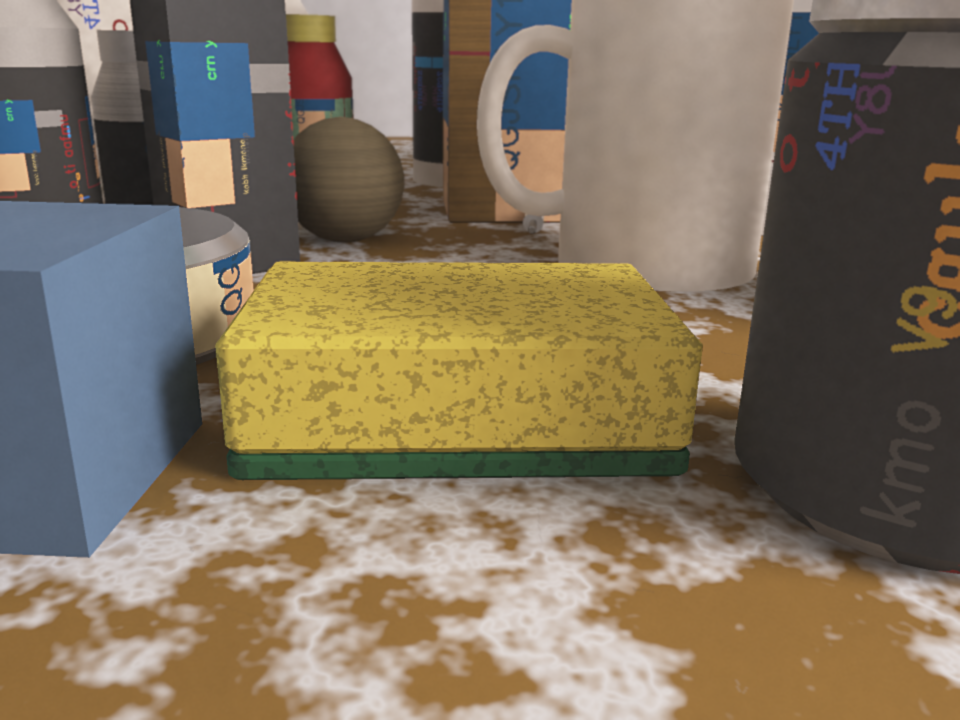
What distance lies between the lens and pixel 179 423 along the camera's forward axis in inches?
7.65

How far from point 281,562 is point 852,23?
0.450 feet

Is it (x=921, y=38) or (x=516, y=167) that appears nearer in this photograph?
(x=921, y=38)

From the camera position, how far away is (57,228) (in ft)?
0.543

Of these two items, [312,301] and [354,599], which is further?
[312,301]

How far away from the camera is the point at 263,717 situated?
11.9 centimetres

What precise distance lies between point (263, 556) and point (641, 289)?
11.2 cm

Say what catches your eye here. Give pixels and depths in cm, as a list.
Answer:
- plug [533, 223]: 41.2 cm
- ball [346, 179]: 36.3 cm

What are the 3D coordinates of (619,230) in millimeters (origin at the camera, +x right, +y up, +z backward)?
(54, 50, -328)

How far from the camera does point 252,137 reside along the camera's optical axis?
32.4 centimetres

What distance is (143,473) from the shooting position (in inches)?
6.93

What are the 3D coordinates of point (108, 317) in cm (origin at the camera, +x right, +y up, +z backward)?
(-7.0, 0.8, -15.9)

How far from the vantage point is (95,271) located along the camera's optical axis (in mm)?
153

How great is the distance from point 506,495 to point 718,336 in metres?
0.130

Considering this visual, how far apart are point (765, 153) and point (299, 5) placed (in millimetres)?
332

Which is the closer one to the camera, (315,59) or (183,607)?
(183,607)

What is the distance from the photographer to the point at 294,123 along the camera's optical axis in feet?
1.453

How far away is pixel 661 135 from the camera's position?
310 millimetres
